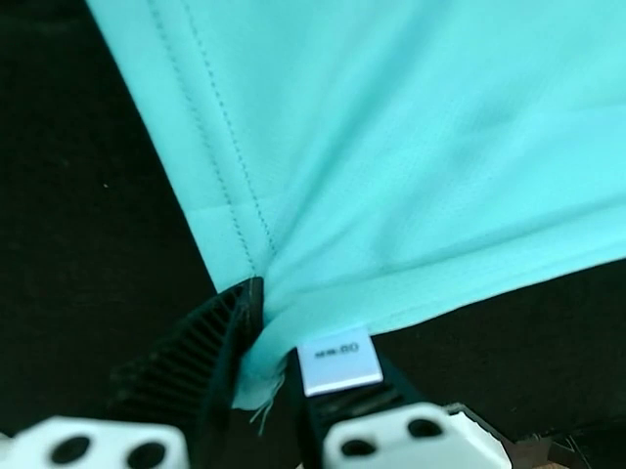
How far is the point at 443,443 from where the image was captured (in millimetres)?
73

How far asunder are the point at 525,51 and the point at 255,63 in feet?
0.243

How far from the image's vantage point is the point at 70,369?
0.177 metres

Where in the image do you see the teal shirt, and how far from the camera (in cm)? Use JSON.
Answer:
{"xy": [391, 147], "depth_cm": 12.7}

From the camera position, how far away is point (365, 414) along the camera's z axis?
0.267 feet

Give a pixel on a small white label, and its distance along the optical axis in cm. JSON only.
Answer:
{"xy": [337, 364], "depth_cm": 9.4}

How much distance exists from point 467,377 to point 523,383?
1.15 inches

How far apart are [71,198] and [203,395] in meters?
0.084

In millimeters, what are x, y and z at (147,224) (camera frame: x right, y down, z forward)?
(-50, -1, 144)

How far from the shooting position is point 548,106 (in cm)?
13.0

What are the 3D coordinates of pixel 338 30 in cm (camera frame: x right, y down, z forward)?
(0.9, -5.0, 11.2)

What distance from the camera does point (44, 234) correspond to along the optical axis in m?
0.144

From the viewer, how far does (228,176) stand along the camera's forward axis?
0.125m

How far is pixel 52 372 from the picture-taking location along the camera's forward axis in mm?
177

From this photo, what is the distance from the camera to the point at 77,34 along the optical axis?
115 millimetres

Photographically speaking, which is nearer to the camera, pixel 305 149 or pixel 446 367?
pixel 305 149

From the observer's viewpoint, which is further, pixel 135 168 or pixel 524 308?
pixel 524 308

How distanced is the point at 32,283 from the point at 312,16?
5.01 inches
